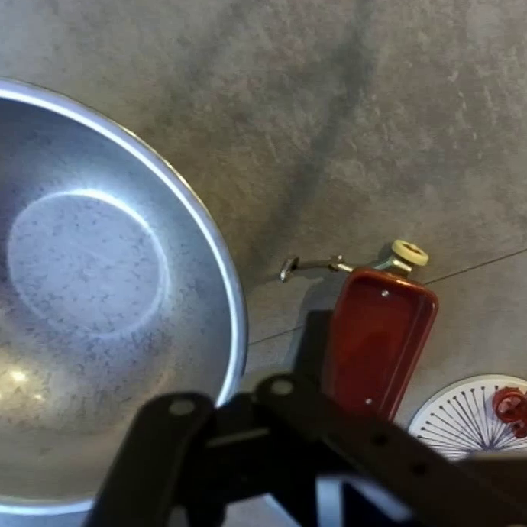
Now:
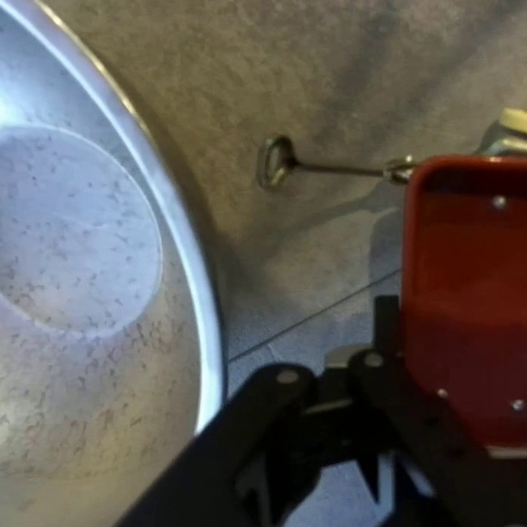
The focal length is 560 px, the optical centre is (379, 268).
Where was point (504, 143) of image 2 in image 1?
[393, 263]
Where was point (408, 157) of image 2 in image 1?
[339, 257]
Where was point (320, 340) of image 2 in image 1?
[261, 356]
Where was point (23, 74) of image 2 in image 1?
[97, 165]
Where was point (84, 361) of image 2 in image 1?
[84, 354]
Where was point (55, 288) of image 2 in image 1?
[72, 300]
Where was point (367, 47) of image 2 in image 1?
[326, 193]
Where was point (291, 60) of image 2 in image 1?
[278, 190]
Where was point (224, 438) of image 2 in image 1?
on the gripper
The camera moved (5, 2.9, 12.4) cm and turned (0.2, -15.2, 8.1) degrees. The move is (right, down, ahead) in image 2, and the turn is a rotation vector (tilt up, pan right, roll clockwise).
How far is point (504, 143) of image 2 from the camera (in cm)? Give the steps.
Same point in image 1: (393, 263)
Lens distortion: small
With the camera's turn undone = (393, 263) rotated by (-0.2, 15.2, -8.1) degrees = (545, 252)
Disparity in y = 252 - 143 = 109 px
Pixels from centre = 252 - 268 = -16 px
Depth = (focal length * move down - pixels from centre * move ahead) / disparity = (560 * 2.9 - (-16) * 12.4) / 109 = (1624 - (-198.4)) / 109 = 1822.4 / 109 = 16.7 cm
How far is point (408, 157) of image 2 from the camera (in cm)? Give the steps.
Same point in image 1: (339, 257)
Lens distortion: small
With the camera's turn undone = (339, 257) rotated by (-0.2, 15.2, -8.1) degrees = (487, 254)
Disparity in y = 254 - 157 = 97 px
Pixels from centre = 254 - 268 = -14 px
Depth = (focal length * move down - pixels from centre * move ahead) / disparity = (560 * 2.9 - (-14) * 12.4) / 97 = (1624 - (-173.6)) / 97 = 1797.6 / 97 = 18.5 cm
